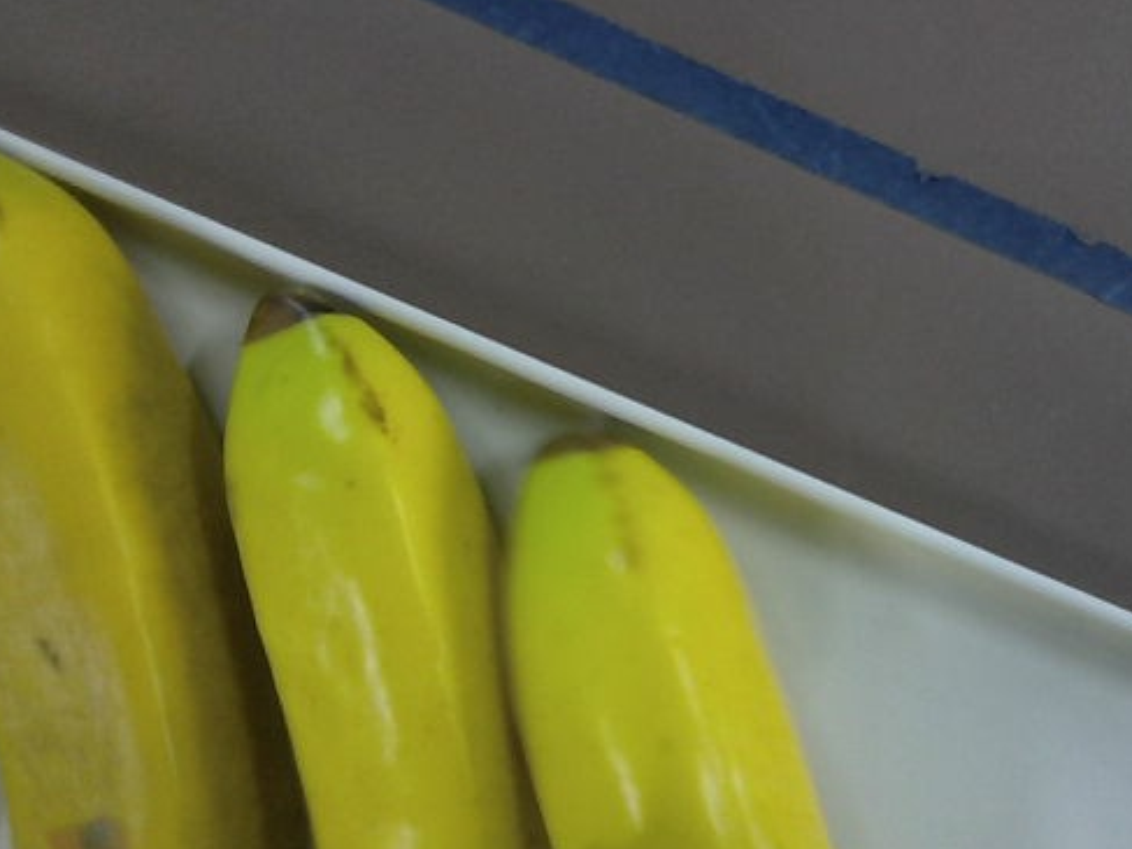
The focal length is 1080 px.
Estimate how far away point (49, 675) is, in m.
0.151
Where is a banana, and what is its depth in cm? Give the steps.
Pixel: (677, 794)
Edge pixels: (521, 727), (766, 654)
Size in the image = sqrt((766 - 521)^2 + (727 - 654)^2) = 256 px
True size ≈ 3.7 cm
Distance from the camera = focal length * true size / size in the image = 1080 * 3.7 / 256 = 15.6 cm
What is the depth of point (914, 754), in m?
0.193
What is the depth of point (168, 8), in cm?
18.6
